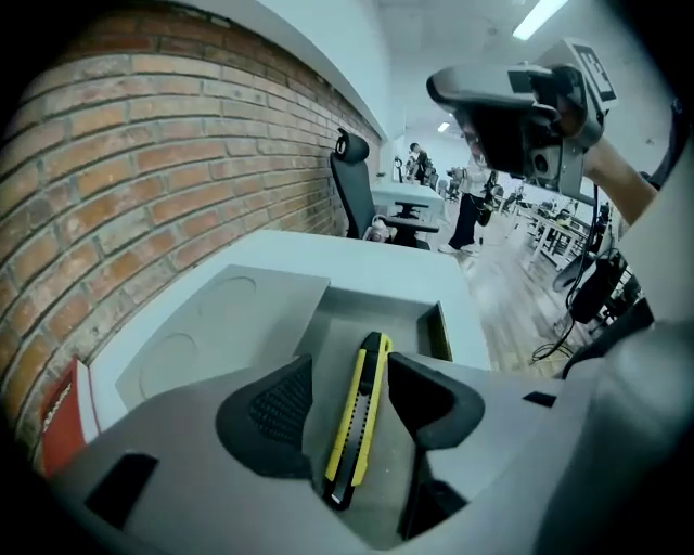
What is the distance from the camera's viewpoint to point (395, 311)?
202mm

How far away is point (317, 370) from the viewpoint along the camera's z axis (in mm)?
151

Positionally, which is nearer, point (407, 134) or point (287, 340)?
point (287, 340)

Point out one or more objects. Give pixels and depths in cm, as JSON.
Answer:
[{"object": "open grey box", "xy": [418, 314], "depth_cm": 19.7}]

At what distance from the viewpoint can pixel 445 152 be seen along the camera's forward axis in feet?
11.609

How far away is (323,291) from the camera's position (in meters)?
0.184

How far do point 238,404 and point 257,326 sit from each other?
0.372 ft

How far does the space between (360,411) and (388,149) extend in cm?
290.6

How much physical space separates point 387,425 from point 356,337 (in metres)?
0.097

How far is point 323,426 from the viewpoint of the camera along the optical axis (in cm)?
11.0

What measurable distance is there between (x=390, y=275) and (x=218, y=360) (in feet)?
0.897

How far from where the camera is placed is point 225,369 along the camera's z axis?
107 millimetres

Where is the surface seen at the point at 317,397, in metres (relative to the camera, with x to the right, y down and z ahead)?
(-0.028, 0.111, 0.130)

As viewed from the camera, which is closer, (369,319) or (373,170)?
(369,319)

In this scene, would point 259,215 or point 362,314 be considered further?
point 259,215

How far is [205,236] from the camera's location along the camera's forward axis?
0.331 meters

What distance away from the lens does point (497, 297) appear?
136.4 centimetres

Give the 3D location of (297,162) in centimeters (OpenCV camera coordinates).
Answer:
(-20.7, -48.3, 58.6)
